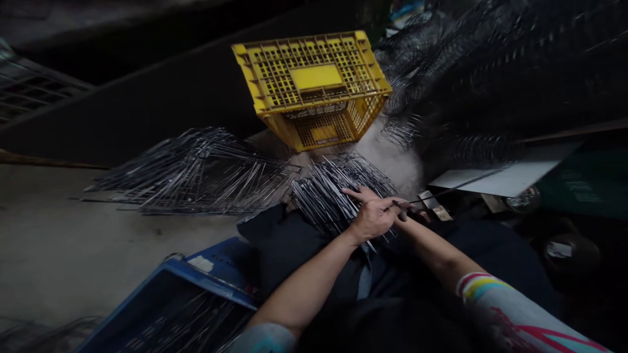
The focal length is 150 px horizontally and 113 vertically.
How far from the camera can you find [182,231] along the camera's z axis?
3.029 ft

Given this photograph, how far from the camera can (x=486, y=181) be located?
1.566 feet

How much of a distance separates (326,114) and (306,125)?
134 mm

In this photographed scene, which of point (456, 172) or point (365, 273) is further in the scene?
point (456, 172)

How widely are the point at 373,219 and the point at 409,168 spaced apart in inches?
28.31

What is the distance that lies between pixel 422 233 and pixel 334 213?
0.815 ft

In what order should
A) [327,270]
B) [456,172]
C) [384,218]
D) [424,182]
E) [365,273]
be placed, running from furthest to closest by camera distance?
[424,182]
[456,172]
[365,273]
[327,270]
[384,218]

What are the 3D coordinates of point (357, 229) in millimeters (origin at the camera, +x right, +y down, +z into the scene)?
(73, 117, 249)

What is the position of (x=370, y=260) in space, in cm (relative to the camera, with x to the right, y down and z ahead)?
(15.3, 30.1, 39.4)

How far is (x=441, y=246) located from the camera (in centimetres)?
26.2

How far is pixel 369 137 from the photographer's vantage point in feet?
2.659

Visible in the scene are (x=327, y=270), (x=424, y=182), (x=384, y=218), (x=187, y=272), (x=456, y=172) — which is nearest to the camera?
(x=384, y=218)

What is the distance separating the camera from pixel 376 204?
0.237 metres

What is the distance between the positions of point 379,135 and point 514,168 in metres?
0.606

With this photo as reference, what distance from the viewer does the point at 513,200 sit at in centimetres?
49.6

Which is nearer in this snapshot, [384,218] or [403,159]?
[384,218]

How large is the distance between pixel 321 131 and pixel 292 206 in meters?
0.537

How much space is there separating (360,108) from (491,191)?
2.159ft

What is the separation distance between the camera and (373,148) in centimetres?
81.5

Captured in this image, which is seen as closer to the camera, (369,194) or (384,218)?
(384,218)

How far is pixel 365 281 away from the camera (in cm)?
35.5

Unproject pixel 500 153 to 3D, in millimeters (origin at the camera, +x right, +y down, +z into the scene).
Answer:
(760, -127, 480)

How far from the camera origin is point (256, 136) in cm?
83.8
